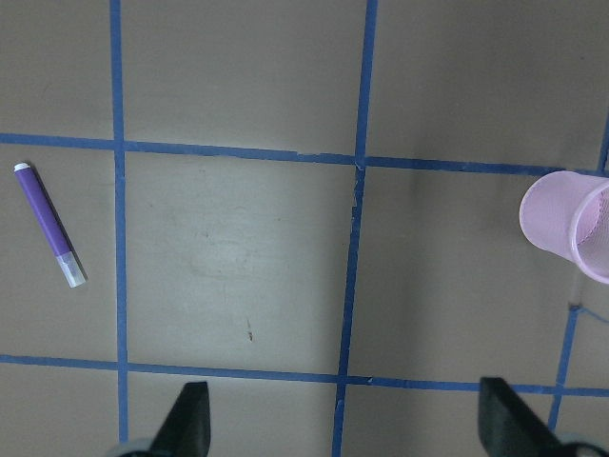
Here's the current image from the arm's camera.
Prompt: At which pixel can you see the purple pen, and how far away, in inches?
Response: (x=49, y=225), 17 inches

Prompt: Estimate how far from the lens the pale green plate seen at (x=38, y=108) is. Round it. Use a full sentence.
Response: I don't see the pale green plate anywhere in the frame.

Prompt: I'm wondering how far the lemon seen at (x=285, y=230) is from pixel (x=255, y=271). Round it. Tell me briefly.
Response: I can't spot any lemon.

Prompt: At what distance from the camera does pixel (x=57, y=77) appear? Round it. Tell me briefly.
Response: I'd say 17 inches.

Prompt: how about pixel (x=540, y=429), is it farther than 3 inches from the camera
Yes or no?
Response: yes

